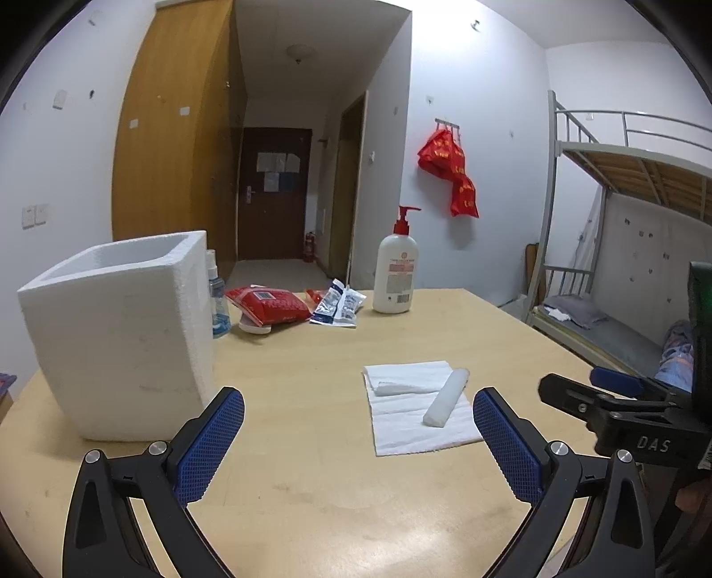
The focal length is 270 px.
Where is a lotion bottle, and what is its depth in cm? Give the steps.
Position in the image: (396, 262)
Endpoints: (390, 313), (404, 206)
Apparent size = sqrt((404 - 390)^2 + (313 - 206)^2) = 108 px
Real size: about 19.8 cm
Depth = focal length * real size / apparent size = 270 * 19.8 / 108 = 49.5 cm
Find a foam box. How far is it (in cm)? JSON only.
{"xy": [147, 330], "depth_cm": 15.1}
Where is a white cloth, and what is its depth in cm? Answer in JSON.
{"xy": [396, 414], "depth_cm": 26.4}
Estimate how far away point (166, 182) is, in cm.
118.6
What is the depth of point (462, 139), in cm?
154.5
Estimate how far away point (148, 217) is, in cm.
122.3
